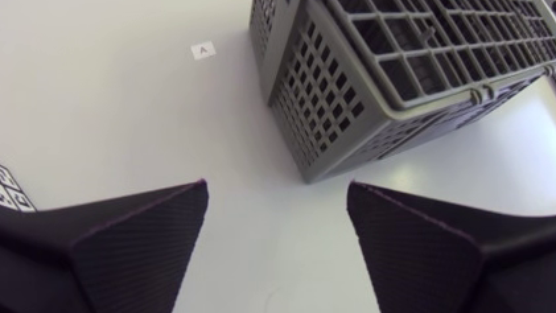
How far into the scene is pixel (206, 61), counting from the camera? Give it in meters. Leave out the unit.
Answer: 0.222
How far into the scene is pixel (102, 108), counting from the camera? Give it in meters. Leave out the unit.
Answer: 0.194
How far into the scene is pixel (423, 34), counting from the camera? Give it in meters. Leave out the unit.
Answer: 0.108
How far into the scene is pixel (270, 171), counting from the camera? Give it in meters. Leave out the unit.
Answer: 0.205
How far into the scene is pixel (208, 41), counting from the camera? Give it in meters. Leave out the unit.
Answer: 0.227
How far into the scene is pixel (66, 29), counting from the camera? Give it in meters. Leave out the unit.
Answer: 0.206
